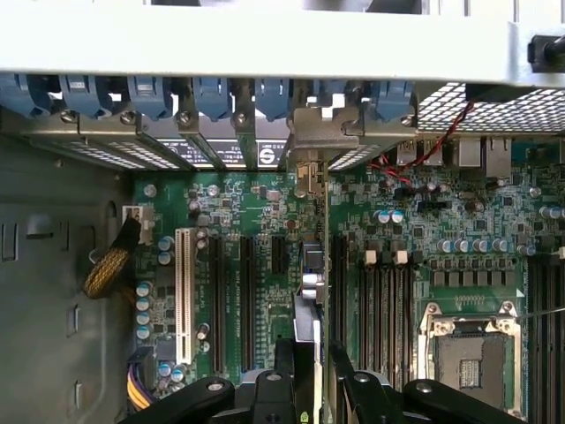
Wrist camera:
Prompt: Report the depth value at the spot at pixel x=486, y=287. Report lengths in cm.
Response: 24.4 cm

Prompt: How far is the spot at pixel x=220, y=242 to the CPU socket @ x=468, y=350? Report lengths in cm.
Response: 18.9 cm

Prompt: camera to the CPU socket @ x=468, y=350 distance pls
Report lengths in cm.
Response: 24.2 cm

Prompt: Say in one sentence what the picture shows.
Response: The picture shows a black gripper at an upright card inside an open computer case with a green motherboard.

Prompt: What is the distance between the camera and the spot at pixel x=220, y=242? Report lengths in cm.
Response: 23.1 cm

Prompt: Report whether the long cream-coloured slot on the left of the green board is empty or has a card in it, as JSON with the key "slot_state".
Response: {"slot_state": "empty"}

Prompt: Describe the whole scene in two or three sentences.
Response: The inside of a metal computer case is seen from above, with a green circuit board covered in slots, capacitors and small chips. A row of blue clips runs along the case near the top, and bundled cables sit at the left. A black gripper reaches in from the bottom, around a card standing upright in the middle of the board.

